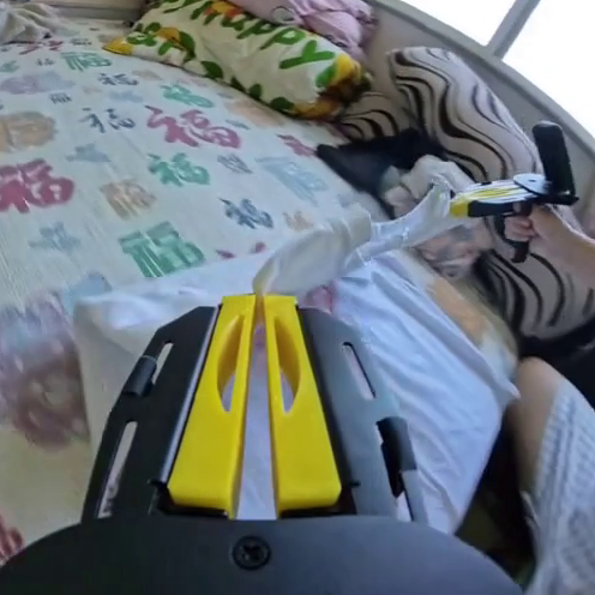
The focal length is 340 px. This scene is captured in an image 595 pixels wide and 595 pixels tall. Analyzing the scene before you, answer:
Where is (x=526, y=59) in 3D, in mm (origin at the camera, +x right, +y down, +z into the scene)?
(1330, -1308, 1373)

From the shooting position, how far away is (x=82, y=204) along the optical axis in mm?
508

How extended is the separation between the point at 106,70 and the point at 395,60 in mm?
1197

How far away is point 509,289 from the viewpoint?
973mm

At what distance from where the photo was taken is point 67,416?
1.018ft

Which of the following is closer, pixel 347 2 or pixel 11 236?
pixel 11 236

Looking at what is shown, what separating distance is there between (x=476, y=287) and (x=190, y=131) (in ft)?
3.337

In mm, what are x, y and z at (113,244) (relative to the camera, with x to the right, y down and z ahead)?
(-296, -86, 488)

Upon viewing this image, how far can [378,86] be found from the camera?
1.508 meters

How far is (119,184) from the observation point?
580 millimetres

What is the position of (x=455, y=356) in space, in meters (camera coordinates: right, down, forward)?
(0.358, 0.134, 0.717)

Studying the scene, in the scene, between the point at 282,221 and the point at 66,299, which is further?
the point at 282,221

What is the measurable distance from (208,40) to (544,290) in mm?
1648

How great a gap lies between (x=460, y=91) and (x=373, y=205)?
642mm

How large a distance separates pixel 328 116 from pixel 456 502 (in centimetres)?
158.2

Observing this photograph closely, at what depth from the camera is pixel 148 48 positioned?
44.22 inches

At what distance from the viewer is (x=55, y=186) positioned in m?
0.505

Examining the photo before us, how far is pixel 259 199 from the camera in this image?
75.1 centimetres

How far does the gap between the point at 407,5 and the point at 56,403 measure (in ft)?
8.101

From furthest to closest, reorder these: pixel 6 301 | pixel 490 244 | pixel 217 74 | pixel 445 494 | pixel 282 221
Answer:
pixel 217 74 → pixel 490 244 → pixel 282 221 → pixel 445 494 → pixel 6 301

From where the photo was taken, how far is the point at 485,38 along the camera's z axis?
4.729ft

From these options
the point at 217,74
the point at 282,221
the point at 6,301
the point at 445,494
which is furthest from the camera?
the point at 217,74

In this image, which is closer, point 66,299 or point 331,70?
point 66,299
